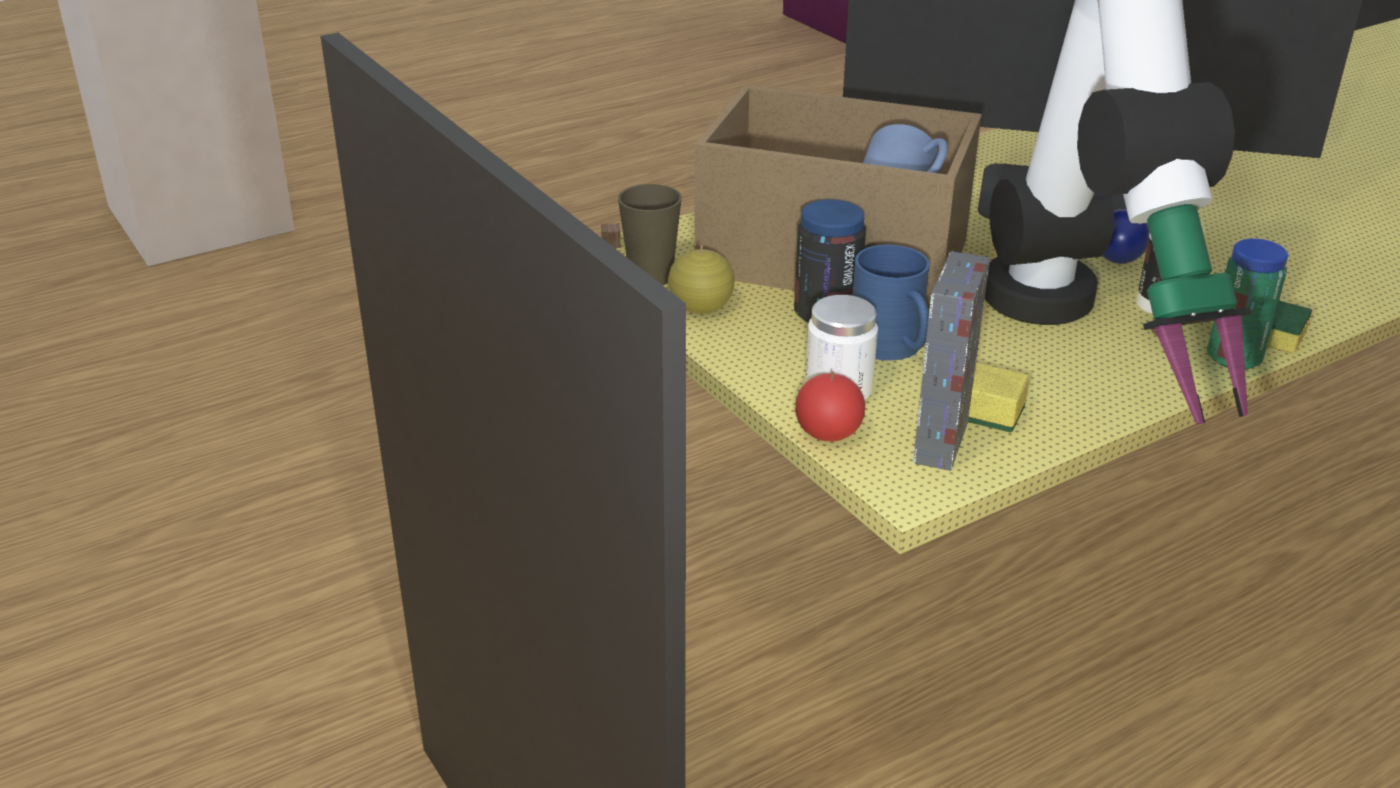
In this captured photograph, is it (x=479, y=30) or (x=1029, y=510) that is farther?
(x=479, y=30)

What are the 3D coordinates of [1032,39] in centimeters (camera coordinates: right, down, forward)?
(42.3, -45.1, 177.9)

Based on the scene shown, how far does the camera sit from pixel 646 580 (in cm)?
115.9

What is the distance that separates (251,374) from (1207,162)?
2168mm

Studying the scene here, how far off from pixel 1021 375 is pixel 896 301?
15.6 centimetres

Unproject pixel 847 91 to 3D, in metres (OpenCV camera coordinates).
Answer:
(0.197, -0.404, 1.872)

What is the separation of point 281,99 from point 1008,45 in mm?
2981

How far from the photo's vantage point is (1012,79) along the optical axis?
181.2 centimetres

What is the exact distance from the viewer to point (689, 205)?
3.63 m

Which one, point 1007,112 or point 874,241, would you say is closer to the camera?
point 874,241

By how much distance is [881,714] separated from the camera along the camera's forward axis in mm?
2130

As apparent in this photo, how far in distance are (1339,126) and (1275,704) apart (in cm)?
88.6

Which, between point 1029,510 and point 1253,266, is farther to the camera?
point 1029,510

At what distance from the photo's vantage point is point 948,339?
4.244 ft

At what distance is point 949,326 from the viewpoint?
4.220ft

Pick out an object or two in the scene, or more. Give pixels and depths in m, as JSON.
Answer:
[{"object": "mug", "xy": [895, 297], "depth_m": 1.498}, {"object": "box", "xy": [950, 359], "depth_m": 1.304}]

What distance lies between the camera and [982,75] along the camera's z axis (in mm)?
1819

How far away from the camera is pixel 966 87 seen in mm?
1832
